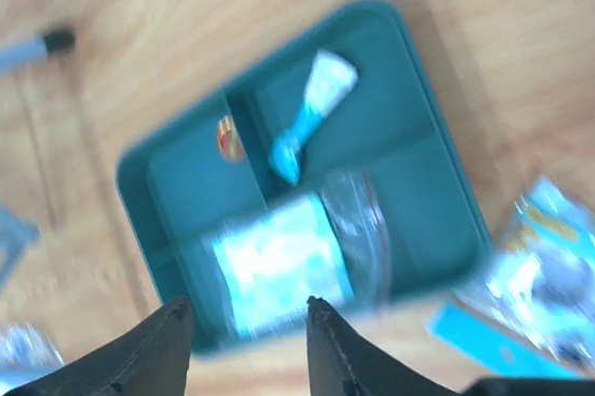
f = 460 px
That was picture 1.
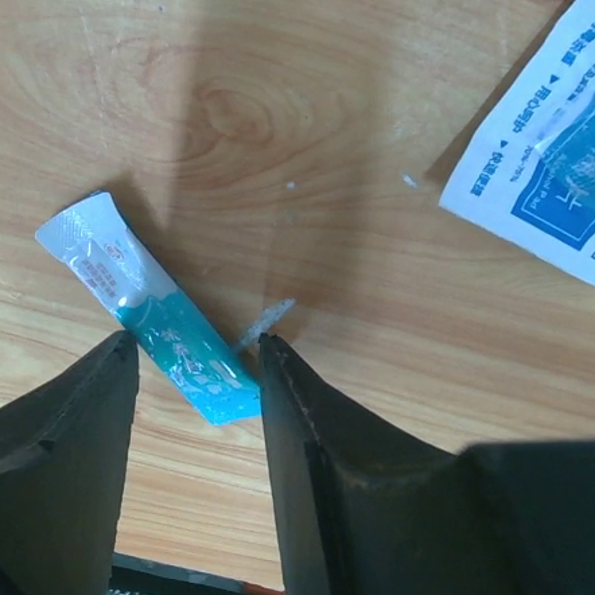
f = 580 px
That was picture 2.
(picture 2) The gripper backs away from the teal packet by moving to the right.
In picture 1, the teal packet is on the right.
